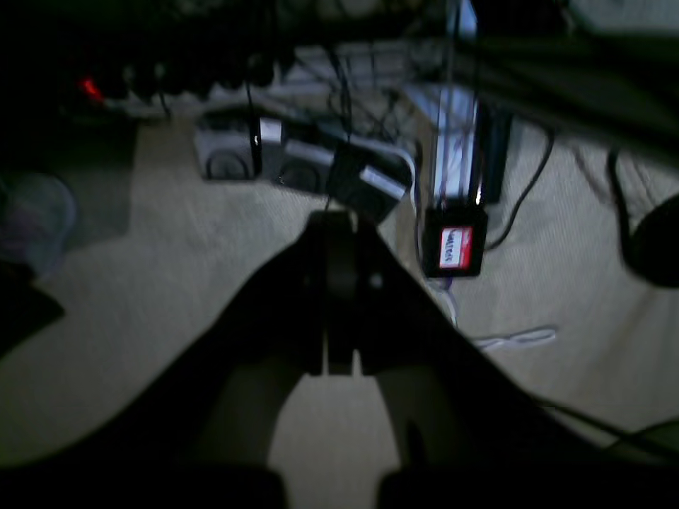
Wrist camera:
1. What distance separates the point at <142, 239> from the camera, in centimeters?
That's 64.6 centimeters.
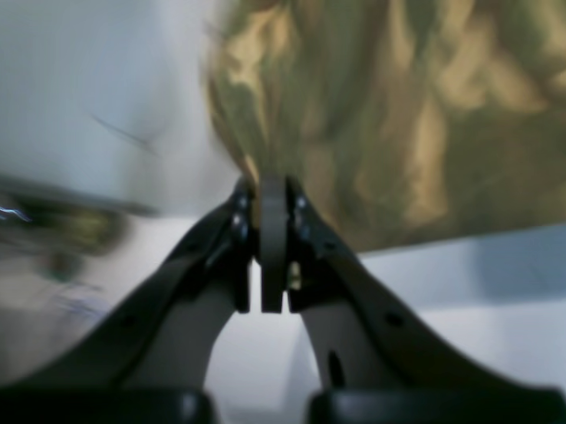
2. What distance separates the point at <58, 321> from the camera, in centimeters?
That's 42.4 centimeters.
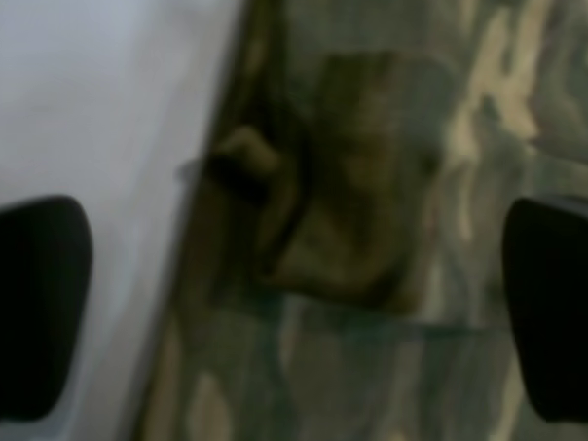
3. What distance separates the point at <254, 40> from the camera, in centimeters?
That's 13.6 centimeters.
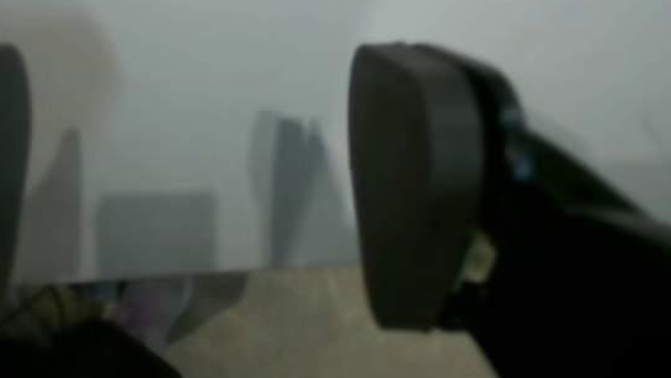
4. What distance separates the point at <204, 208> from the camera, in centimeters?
That's 20.3 centimeters.
